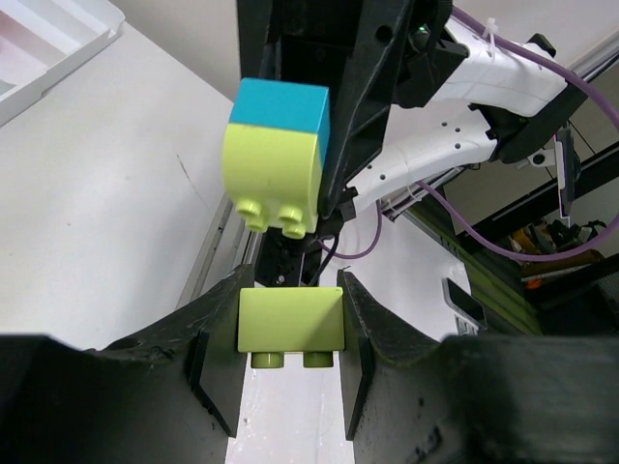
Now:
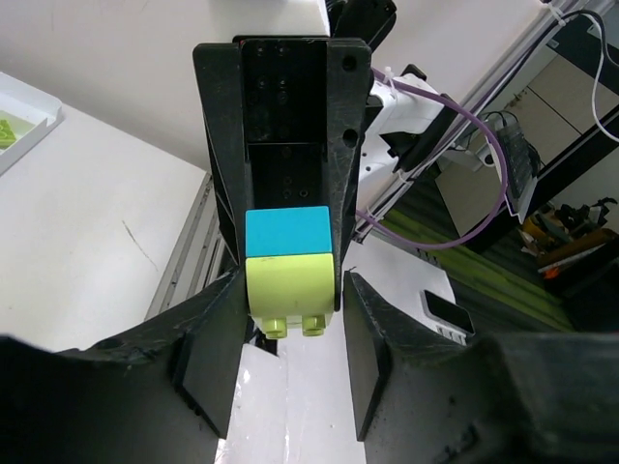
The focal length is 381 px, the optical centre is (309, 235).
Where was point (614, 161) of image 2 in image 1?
[616, 186]
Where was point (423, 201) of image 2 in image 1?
hidden
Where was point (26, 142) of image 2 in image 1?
[86, 51]
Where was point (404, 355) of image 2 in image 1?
on the gripper
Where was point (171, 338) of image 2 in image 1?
on the gripper
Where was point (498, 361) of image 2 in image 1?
on the gripper
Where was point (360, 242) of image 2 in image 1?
[392, 219]
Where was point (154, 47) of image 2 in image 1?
out of view
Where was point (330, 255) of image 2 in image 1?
moved
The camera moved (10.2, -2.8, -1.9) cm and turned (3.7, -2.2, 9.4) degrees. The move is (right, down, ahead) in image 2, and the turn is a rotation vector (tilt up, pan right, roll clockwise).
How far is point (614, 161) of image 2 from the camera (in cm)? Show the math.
Match in image 1: (616, 186)
Lens distortion: small
With the camera's turn undone = (616, 186) rotated by (-3.7, 2.2, -9.4) degrees = (627, 158)
Parallax in x = 627 - 614 = 13 px
Pixels from centre = 627 - 309 = 318 px
Depth = (focal length * move right - pixels from centre * move ahead) / parallax = (381 * 10.2 - 318 * (-1.9)) / 13 = (3886.2 - (-604.2)) / 13 = 4490.4 / 13 = 345.4 cm
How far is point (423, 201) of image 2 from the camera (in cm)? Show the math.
Match in image 1: hidden, so can't triangulate
Depth ≈ 364.8 cm
